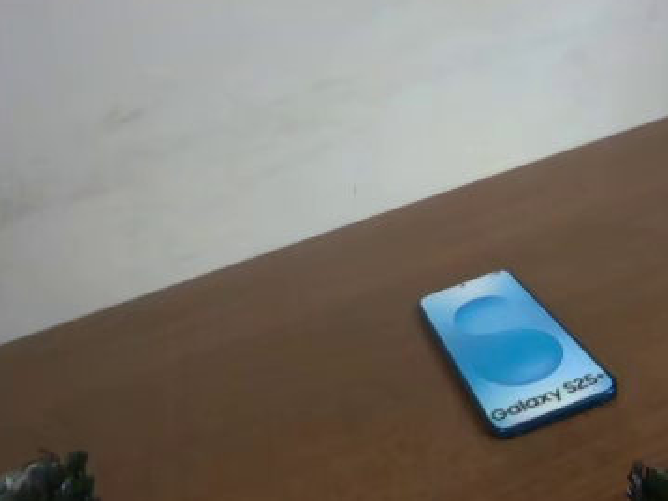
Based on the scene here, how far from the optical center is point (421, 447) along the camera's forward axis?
33.8 cm

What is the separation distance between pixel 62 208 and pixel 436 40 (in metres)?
0.391

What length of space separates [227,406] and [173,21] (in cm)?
33.7

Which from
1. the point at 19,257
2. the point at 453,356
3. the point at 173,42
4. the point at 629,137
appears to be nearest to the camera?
the point at 453,356

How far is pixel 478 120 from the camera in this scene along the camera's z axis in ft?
2.078

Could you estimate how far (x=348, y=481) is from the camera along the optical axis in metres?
0.331

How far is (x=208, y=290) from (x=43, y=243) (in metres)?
0.160

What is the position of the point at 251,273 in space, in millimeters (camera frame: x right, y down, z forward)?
(-80, 24, 608)

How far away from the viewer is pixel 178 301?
0.597 meters

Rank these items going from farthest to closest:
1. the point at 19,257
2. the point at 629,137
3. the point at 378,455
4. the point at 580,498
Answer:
the point at 629,137
the point at 19,257
the point at 378,455
the point at 580,498

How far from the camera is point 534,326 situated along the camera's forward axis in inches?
15.46

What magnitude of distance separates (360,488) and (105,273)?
39.4 cm

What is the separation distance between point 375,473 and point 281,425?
0.271ft

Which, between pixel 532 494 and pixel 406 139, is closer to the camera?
pixel 532 494

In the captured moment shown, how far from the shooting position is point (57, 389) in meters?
0.512

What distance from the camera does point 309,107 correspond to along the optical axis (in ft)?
1.956

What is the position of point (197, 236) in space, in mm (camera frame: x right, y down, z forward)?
(-136, -13, 623)

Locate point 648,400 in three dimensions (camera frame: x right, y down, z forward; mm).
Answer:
(173, 83, 318)

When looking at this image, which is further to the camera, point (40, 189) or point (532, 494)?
point (40, 189)

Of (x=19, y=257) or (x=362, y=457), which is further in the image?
(x=19, y=257)

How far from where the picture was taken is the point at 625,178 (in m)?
0.565

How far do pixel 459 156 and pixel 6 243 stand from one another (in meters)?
0.454

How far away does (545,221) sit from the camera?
53.5cm
